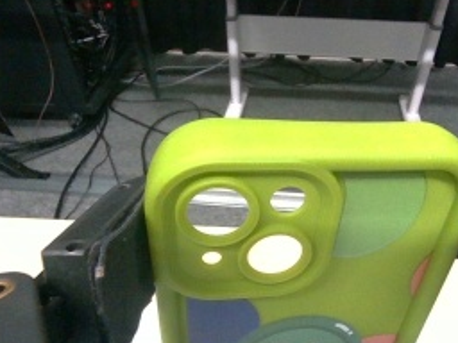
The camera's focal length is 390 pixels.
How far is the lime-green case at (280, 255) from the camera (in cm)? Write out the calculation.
Actual size ≈ 6.7 cm
Edge pixels: (152, 255), (455, 255)
Size in the image = 455 - 152 = 303 px
Depth = focal length * actual size / size in the image = 390 * 6.7 / 303 = 8.6 cm
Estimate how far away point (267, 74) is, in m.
1.92
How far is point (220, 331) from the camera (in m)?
0.10
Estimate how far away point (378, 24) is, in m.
1.44
